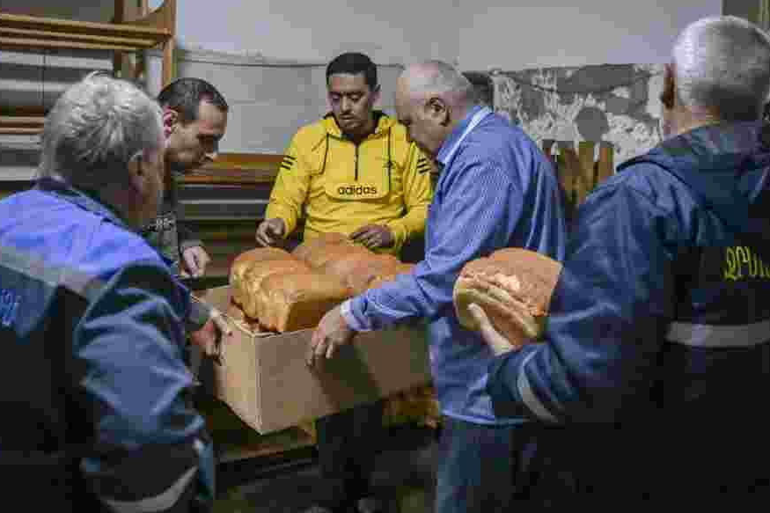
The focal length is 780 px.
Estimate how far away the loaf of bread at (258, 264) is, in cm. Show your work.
Edges: (231, 299), (289, 252)
Real span ≈ 24.5 cm
Span in the image = √((289 - 231)² + (299 - 252)²) = 75 px
Depth = focal length × real span / span in the image = 780 × 24.5 / 75 = 254.8 cm
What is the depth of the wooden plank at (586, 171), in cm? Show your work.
Edges: (583, 141), (582, 200)
Real span ≈ 29.3 cm
Span in the image = √((583 - 582)² + (200 - 141)²) = 59 px
Depth = focal length × real span / span in the image = 780 × 29.3 / 59 = 387.4 cm
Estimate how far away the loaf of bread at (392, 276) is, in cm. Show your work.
Edges: (367, 284), (414, 265)
Real span ≈ 15.9 cm
Span in the image = √((414 - 367)² + (284 - 265)²) = 51 px
Depth = focal length × real span / span in the image = 780 × 15.9 / 51 = 243.2 cm
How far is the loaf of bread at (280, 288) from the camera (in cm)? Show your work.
Edges: (229, 288), (319, 288)
Real span ≈ 28.0 cm
Span in the image = 319 - 229 = 90 px
Depth = focal length × real span / span in the image = 780 × 28.0 / 90 = 242.7 cm
